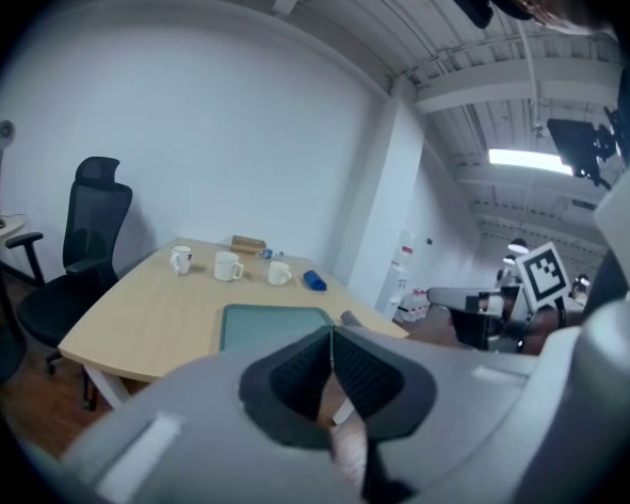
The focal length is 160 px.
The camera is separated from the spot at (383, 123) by 4.2 ft.
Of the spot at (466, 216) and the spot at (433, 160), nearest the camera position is the spot at (433, 160).
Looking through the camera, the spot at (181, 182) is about 2.7 ft away.
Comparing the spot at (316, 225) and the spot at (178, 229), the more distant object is the spot at (316, 225).
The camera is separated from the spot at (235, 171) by 3.2 ft.
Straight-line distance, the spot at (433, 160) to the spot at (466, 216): 8.0 ft.
